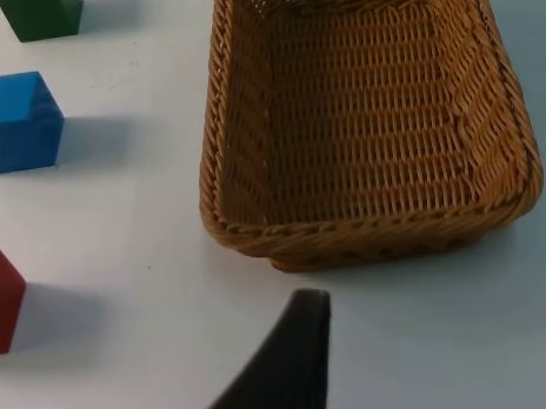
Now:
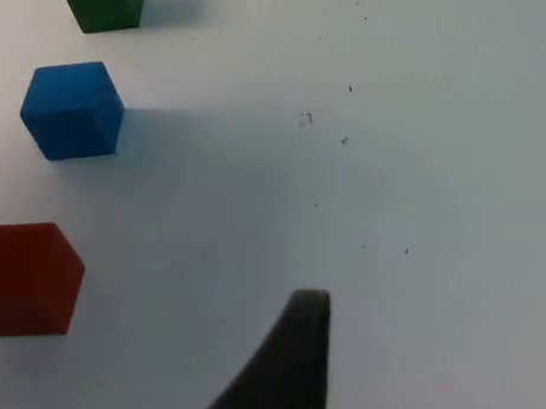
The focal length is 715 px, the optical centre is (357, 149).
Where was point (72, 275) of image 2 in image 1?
[12, 292]
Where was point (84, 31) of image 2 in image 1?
[20, 39]
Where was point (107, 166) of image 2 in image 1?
[47, 179]
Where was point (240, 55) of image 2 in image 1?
[183, 60]
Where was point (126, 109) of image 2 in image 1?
[66, 119]
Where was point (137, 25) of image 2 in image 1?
[75, 32]
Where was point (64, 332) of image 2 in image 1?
[5, 351]
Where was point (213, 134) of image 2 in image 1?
[157, 142]
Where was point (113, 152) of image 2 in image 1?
[53, 164]
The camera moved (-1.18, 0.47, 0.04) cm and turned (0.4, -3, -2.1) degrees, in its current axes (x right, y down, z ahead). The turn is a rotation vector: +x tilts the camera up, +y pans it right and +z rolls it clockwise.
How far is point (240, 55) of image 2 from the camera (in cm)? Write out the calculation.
In image 1: (183, 60)
Lens distortion: small
Without the rotation = (183, 60) rotated by (-0.4, 3, 2.1) degrees = (226, 60)
Parallax in x = 226 − 240 = -14 px
Pixels from centre = 226 − 357 = -131 px
Depth = (focal length × move right − pixels from centre × move ahead) ÷ parallax = (715 × (-1.18) − (-131) × 0.04) ÷ (-14) = (-843.7 − (-5.24)) ÷ (-14) = -838.46 ÷ (-14) = 59.9 cm
